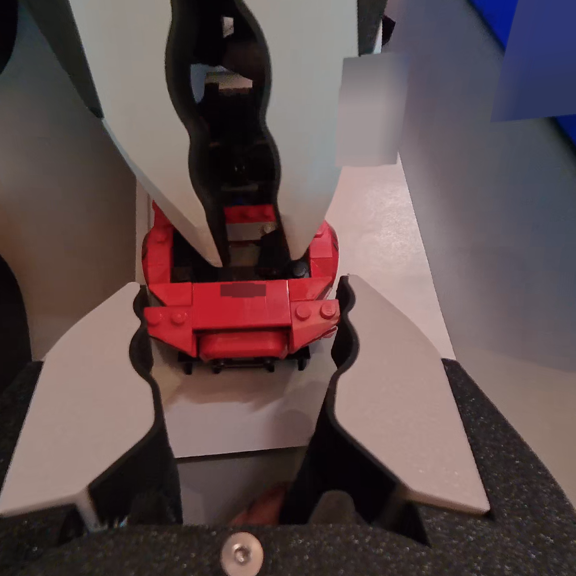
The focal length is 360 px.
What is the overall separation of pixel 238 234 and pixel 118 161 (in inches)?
3.16

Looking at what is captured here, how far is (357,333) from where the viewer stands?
9.9 centimetres

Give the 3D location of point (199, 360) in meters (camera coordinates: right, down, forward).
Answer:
(-0.035, 0.028, 0.134)

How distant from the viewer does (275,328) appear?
124 millimetres

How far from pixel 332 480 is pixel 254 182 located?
0.399ft

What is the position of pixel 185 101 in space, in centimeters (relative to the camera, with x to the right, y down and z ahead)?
(-3.0, -5.3, 10.3)

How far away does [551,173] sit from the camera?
0.638ft

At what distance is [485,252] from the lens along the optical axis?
0.573 ft

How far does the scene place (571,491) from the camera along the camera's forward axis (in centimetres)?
14.1

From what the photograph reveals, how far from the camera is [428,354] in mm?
94

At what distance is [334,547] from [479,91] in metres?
0.231

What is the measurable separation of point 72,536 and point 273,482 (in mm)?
87

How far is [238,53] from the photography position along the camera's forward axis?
14.1 centimetres

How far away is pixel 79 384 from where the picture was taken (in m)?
0.075

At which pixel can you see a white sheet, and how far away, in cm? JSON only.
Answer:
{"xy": [236, 422], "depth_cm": 13.4}
